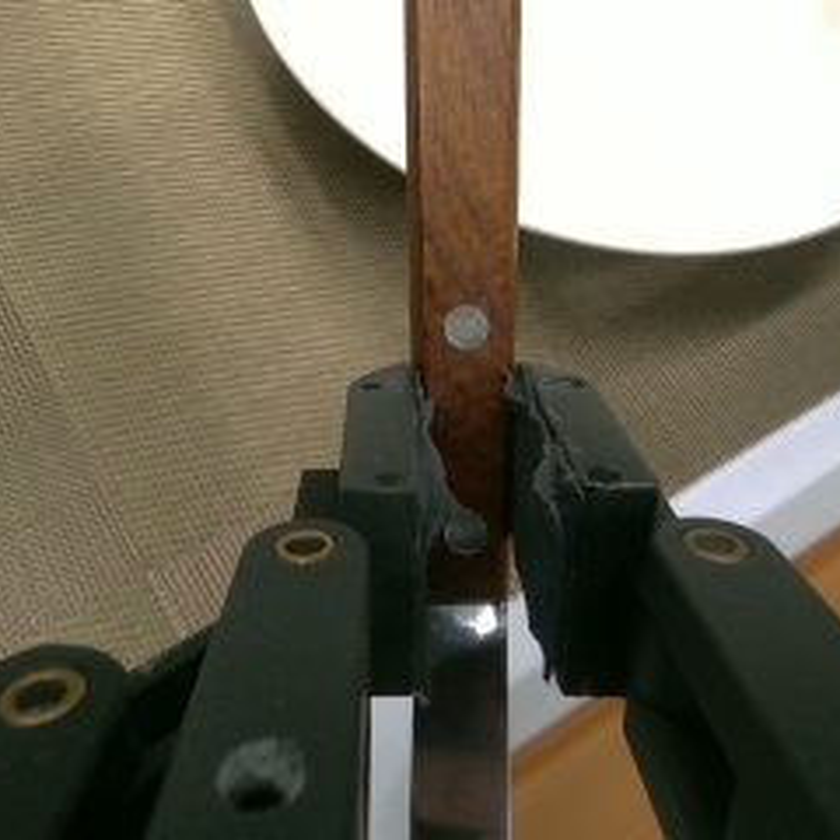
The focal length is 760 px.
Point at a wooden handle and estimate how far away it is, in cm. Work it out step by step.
Pixel: (463, 40)
Endpoints: (411, 300), (516, 300)
Apparent size = 516 − 411 = 105 px
Actual size ≈ 1.3 cm
Distance = focal length × actual size / apparent size = 760 × 1.3 / 105 = 9.4 cm
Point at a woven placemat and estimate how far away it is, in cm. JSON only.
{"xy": [61, 218], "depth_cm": 20.8}
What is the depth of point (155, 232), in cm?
20.9
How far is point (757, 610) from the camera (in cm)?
6.3
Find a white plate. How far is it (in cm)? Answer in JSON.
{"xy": [736, 117], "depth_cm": 22.1}
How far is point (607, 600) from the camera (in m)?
0.08
